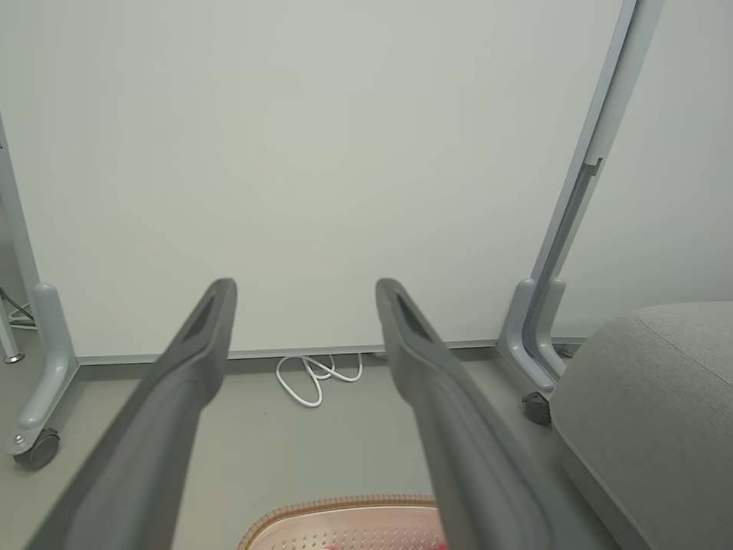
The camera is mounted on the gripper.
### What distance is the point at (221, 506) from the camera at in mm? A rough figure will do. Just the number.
555

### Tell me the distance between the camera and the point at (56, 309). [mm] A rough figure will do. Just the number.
602

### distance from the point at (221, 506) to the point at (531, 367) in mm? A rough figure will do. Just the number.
671

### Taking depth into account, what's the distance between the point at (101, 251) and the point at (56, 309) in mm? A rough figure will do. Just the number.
149

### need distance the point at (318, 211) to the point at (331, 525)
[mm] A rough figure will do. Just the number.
465

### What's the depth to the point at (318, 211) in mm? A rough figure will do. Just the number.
655

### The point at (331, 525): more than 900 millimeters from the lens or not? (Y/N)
N

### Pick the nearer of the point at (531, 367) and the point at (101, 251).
point at (101, 251)

